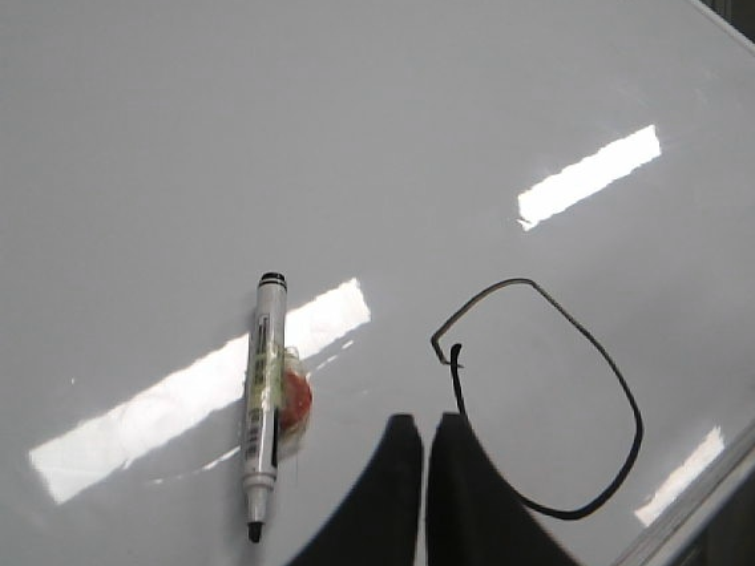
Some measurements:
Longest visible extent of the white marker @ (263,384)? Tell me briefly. close to 13.4 centimeters
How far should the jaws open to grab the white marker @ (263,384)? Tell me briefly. That'd be about 1.6 centimeters.
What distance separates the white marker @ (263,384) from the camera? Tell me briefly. Maybe 30.8 centimeters.
